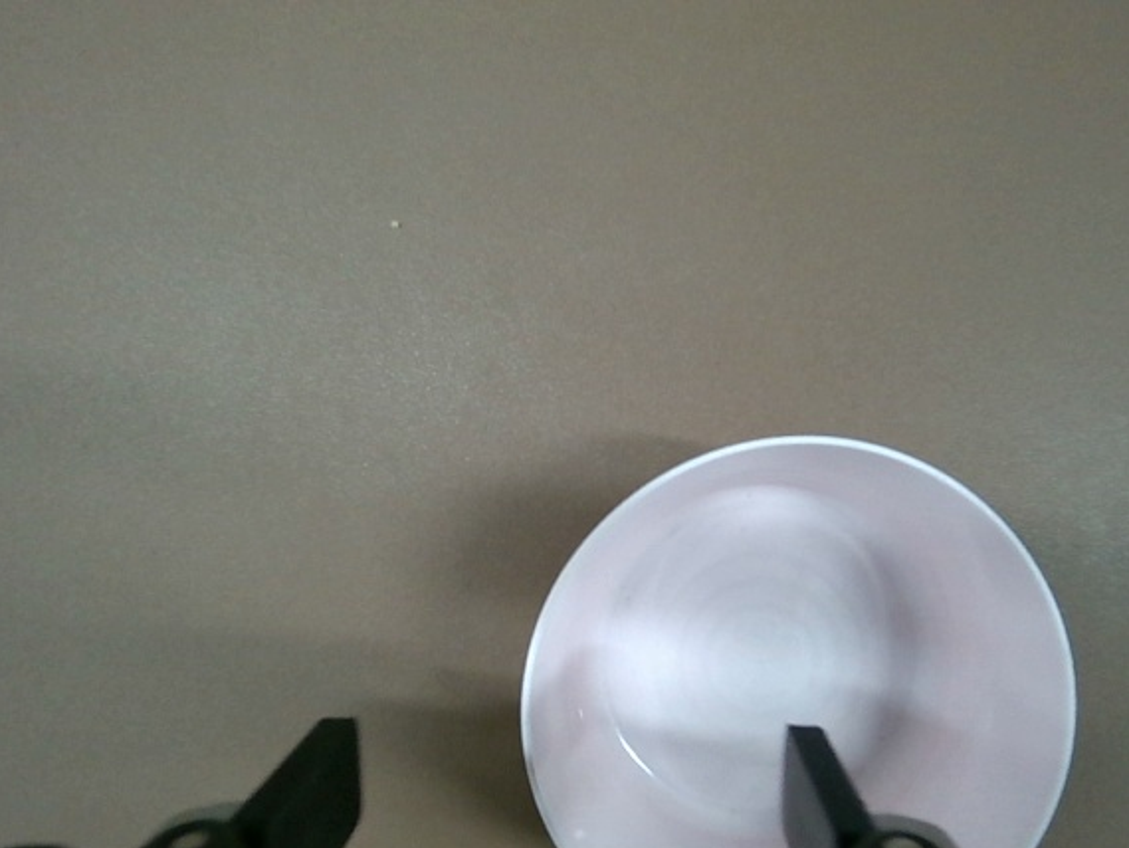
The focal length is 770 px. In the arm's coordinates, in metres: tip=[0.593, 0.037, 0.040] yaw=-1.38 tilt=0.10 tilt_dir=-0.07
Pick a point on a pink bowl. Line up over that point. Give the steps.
Pink bowl: pixel (815, 652)
Spot straight below the gripper: (575, 746)
Gap right in the picture ≈ 0.063 m
Gap up in the picture ≈ 0.016 m
Picture right, in the arm's axes = (cos(yaw), sin(yaw)) = (cos(-1.38), sin(-1.38)) = (0.190, -0.982)
Picture up, in the arm's axes = (-sin(yaw), cos(yaw)) = (0.982, 0.190)
Move = gap right · picture right + gap up · picture up = 0.063 · (0.190, -0.982) + 0.016 · (0.982, 0.190) = (0.028, -0.059) m
New position = tip + move = (0.593, 0.037) + (0.028, -0.059) = (0.621, -0.022) m
Length of the move = √(0.028² + (-0.059)²) = 0.065 m
Lined up before moving (within 0.02 m)? 0.065 ≥ 0.02, so no
